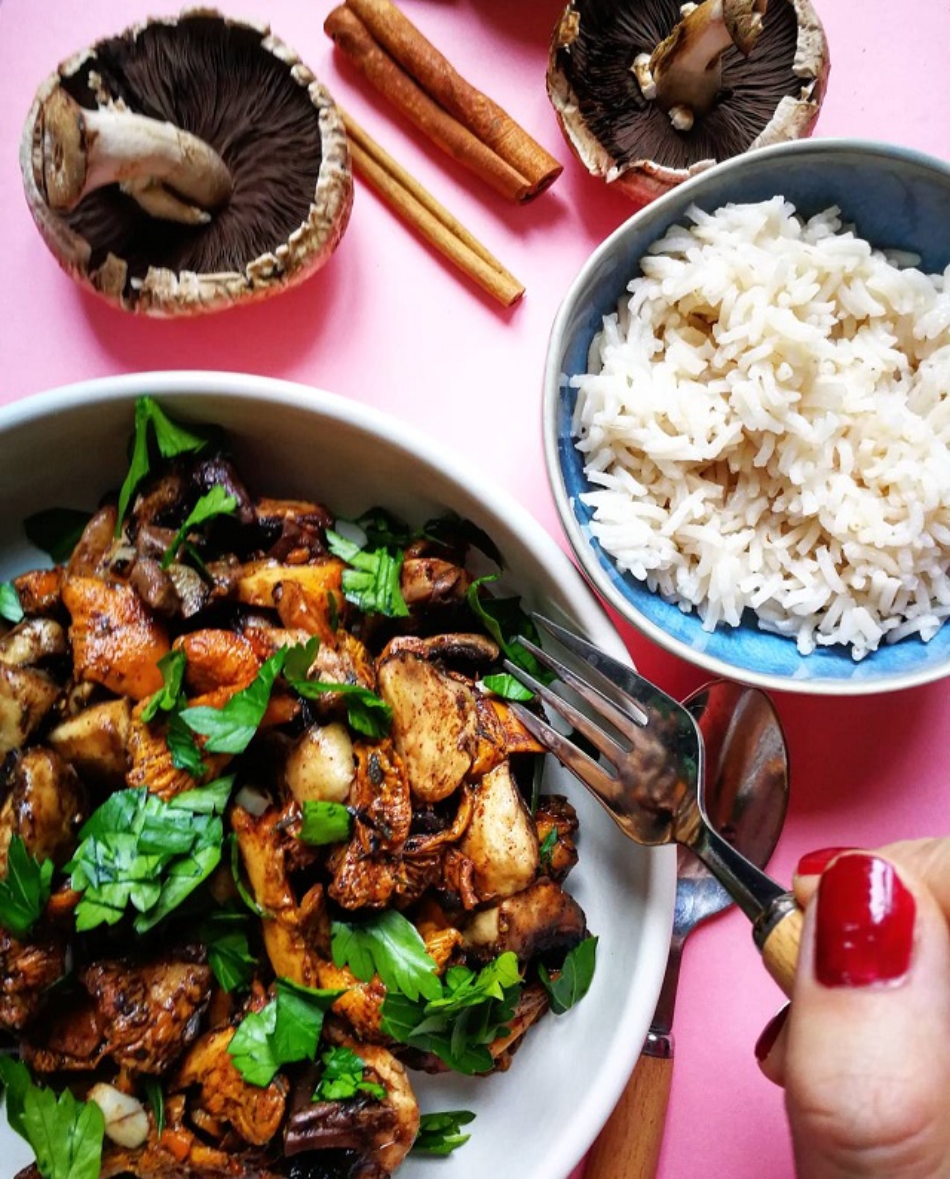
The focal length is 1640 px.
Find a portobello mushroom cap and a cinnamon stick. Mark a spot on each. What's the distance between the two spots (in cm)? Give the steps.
Portobello mushroom cap: pixel (187, 167), depth ≈ 42.9 cm
Cinnamon stick: pixel (429, 216), depth ≈ 47.3 cm
Difference in the image plane ≈ 6.2 cm
Depth difference = 47.3 - 42.9 = 4.4 cm
Distance = √(difference in the image plane² + depth difference²) = √(6.2² + 4.4²) = 7.6 cm
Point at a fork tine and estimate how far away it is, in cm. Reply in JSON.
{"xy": [609, 668], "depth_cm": 40.1}
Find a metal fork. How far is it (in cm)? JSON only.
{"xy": [653, 778], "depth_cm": 40.3}
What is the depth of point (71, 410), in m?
0.408
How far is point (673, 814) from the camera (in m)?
0.399
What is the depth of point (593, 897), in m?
0.427
